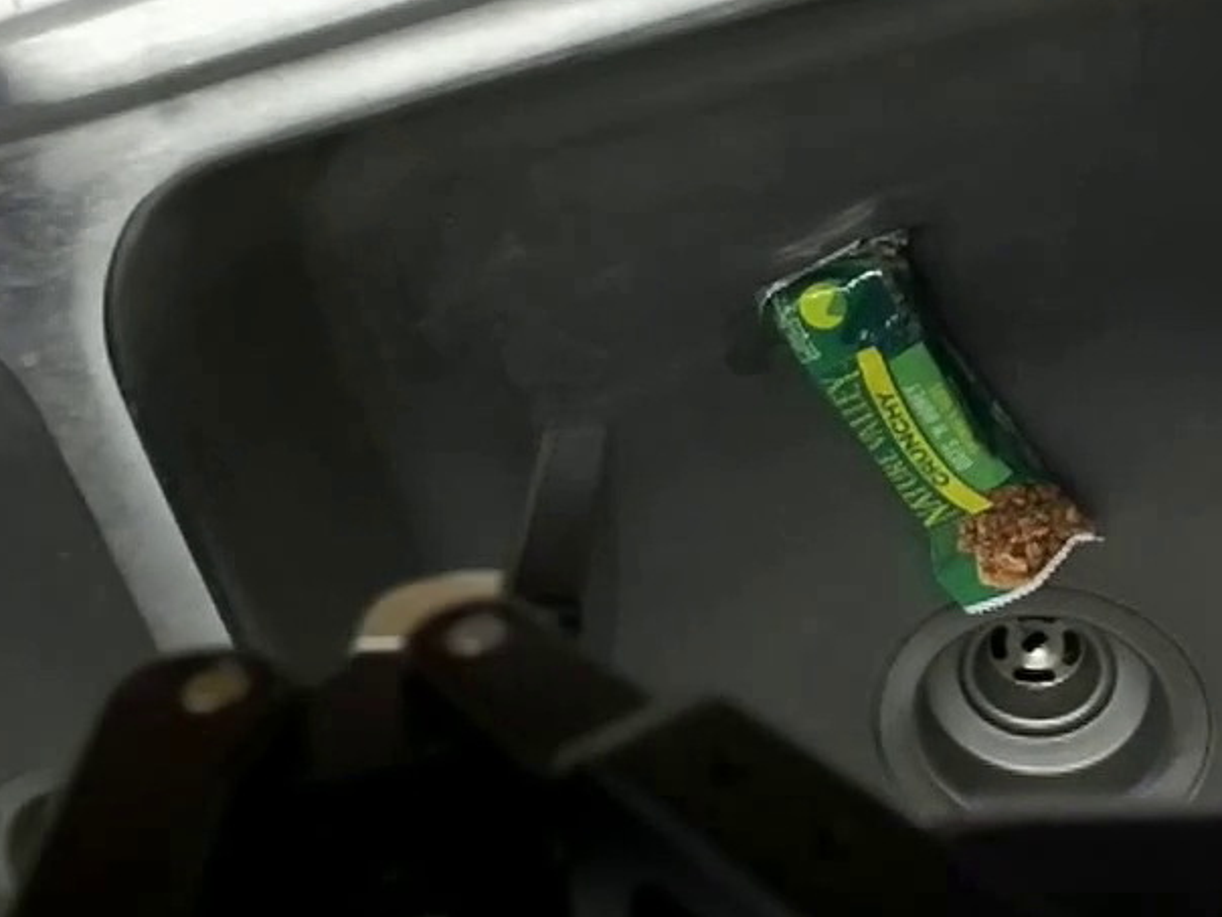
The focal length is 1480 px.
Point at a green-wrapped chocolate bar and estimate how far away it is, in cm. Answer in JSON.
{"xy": [1004, 521], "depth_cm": 45.9}
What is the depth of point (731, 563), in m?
0.50
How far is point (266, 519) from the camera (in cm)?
40.3
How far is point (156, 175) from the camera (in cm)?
33.7
